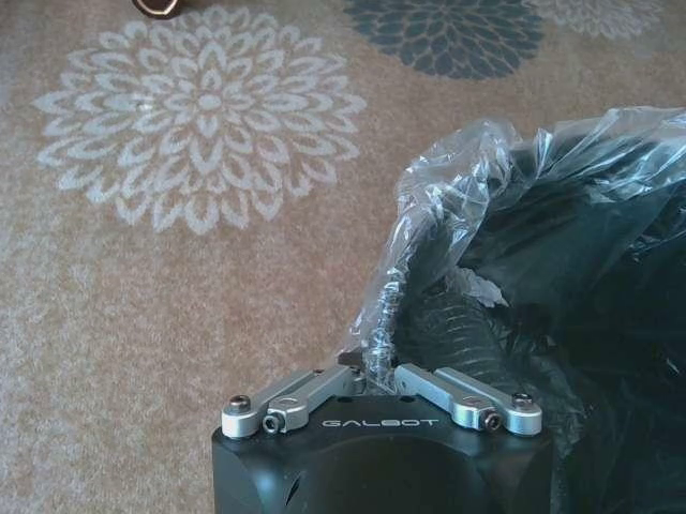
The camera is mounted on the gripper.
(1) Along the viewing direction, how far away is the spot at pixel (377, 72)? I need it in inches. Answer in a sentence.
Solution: The spot at pixel (377, 72) lies at roughly 26.8 inches from the camera.
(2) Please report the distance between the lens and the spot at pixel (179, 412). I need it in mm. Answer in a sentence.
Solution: In this image, the depth of the spot at pixel (179, 412) is roughly 420 millimetres.
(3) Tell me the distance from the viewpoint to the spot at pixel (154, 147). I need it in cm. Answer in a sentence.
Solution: The distance between the lens and the spot at pixel (154, 147) is 56.2 centimetres.
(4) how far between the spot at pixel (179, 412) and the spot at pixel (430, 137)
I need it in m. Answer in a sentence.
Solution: A string stretched from the spot at pixel (179, 412) to the spot at pixel (430, 137) would measure 0.495 metres.
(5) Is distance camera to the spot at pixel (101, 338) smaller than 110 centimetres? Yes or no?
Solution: yes
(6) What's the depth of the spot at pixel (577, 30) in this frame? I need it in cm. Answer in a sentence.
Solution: Relative to the camera, the spot at pixel (577, 30) sits at a depth of 79.8 centimetres.
